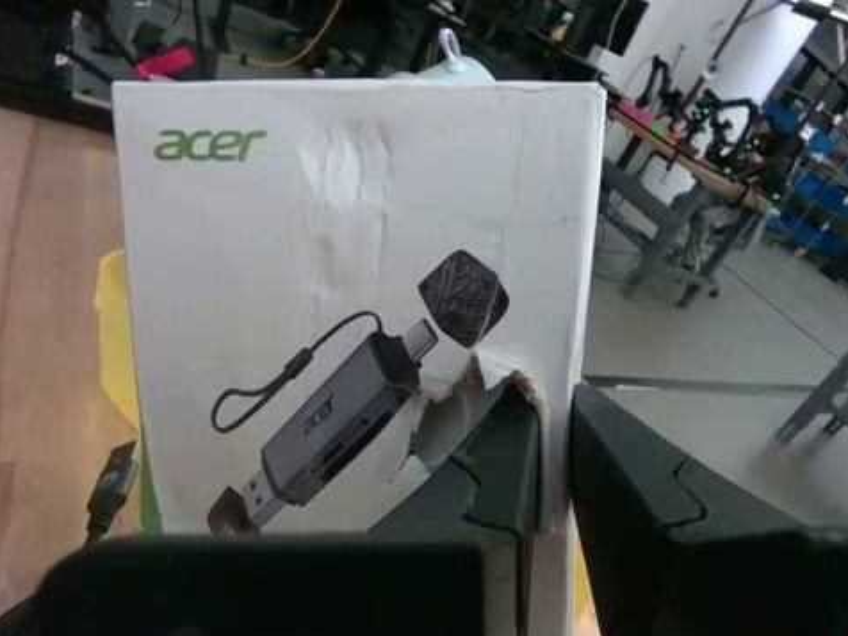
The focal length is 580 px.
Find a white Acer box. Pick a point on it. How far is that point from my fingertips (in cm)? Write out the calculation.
Where the fingertips would meet: pixel (562, 416), depth ≈ 10.9 cm
White Acer box: pixel (334, 198), depth ≈ 9.6 cm
Forward = object depth − fingertip depth = 9.6 − 10.9 = -1.3 cm
Right of the fingertips ≈ -3.9 cm
Down from the fingertips ≈ -3.8 cm
Distance = √(forward² + right² + down²) = √((-1.3)² + (-3.9)² + (-3.8)²) = 5.6 cm
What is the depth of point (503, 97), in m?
0.091
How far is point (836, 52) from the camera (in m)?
4.450
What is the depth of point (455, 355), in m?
0.096
